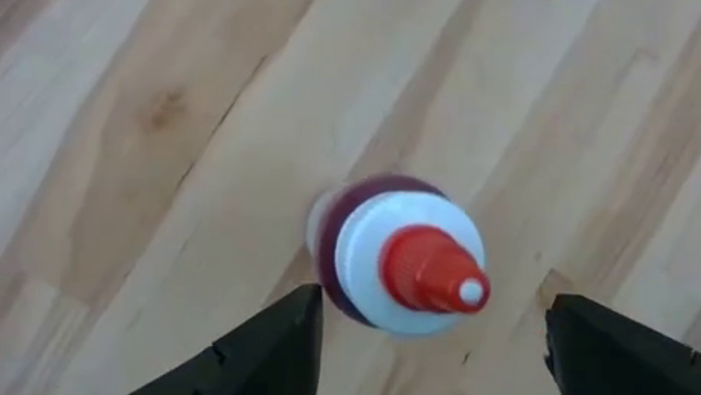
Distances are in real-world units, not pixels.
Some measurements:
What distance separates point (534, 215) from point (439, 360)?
Roughly 7.0 cm

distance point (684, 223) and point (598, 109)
Roughly 6.7 cm

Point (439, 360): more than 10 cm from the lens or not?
Yes

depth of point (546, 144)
Roughly 19.4 cm

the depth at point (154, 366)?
Roughly 17.8 cm

